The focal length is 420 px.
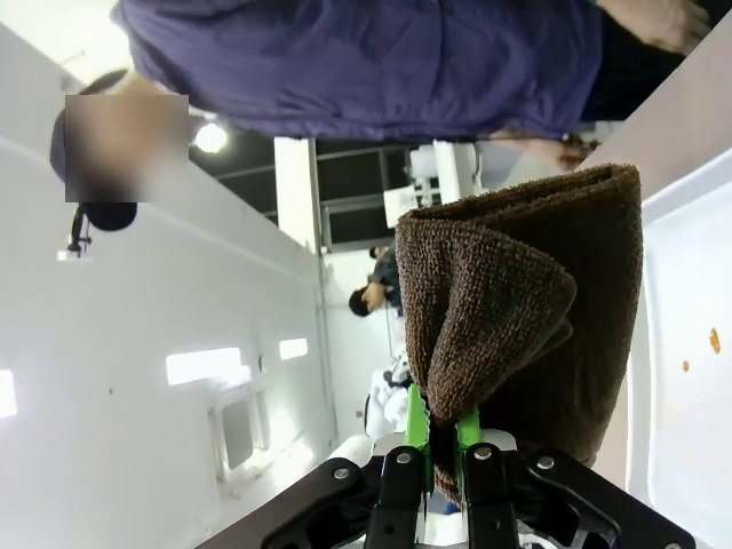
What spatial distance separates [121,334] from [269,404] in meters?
2.051

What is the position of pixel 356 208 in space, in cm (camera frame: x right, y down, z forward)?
(-6.0, -126.5, 664.9)

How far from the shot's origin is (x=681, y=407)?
0.321 m

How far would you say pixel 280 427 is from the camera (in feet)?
12.972

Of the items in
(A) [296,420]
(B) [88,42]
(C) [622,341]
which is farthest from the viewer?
(A) [296,420]

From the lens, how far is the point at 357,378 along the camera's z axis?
6.093m

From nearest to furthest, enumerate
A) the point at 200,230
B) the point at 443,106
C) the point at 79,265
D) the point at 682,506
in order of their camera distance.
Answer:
1. the point at 682,506
2. the point at 443,106
3. the point at 79,265
4. the point at 200,230

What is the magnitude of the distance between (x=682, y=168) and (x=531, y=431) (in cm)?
33.2

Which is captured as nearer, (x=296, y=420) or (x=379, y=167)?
(x=296, y=420)

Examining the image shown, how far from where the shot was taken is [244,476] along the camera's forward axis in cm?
299.6

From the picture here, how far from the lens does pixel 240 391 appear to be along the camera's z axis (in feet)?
10.629

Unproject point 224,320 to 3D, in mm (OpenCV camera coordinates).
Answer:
(-1070, 266, 3185)

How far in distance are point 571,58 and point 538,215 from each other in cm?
46.7

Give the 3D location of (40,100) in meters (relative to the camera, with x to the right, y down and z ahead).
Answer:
(-1.481, -0.868, 1.384)

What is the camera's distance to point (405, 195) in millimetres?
5296

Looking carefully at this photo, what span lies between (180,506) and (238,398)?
1148 mm

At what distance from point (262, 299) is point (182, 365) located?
64.62 inches

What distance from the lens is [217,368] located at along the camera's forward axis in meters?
2.931

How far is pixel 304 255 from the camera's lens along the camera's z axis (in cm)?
584.9

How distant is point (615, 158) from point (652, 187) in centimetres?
8.5

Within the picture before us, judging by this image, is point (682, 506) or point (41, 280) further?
point (41, 280)

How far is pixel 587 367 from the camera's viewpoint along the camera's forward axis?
12.4 centimetres

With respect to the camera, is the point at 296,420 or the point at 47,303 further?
the point at 296,420
